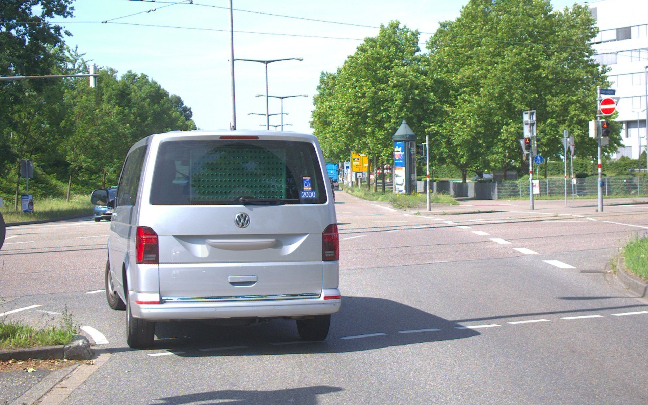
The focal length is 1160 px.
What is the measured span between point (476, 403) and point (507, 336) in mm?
3358

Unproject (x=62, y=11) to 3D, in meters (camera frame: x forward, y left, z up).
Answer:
(60.08, 13.48, 9.66)

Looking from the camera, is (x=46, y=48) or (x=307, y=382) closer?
(x=307, y=382)

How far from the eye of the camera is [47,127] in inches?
2700

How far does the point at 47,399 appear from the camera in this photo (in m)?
8.13

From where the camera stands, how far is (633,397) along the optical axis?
325 inches

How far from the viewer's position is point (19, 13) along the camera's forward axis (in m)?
58.3

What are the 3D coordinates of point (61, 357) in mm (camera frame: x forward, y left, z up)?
(9589, 2155, -1310)

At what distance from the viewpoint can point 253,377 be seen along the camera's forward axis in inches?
353

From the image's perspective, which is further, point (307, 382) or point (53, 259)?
point (53, 259)

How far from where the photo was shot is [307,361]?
9.75m

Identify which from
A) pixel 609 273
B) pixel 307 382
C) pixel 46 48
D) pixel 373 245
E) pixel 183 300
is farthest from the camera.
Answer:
pixel 46 48

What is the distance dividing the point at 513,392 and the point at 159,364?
9.82 feet

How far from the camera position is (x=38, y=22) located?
197ft

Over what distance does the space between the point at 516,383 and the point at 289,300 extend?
2.04 m

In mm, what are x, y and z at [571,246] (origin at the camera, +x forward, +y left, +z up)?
(23565, -5079, -975)

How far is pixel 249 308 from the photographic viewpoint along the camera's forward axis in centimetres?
956

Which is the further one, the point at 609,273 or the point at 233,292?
the point at 609,273

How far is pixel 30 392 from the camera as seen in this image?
8456mm

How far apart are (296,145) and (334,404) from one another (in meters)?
2.62

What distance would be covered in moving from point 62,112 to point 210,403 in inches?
2486

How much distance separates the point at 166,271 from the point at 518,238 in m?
17.5

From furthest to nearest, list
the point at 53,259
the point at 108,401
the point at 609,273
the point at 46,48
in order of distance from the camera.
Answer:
the point at 46,48 > the point at 53,259 > the point at 609,273 > the point at 108,401
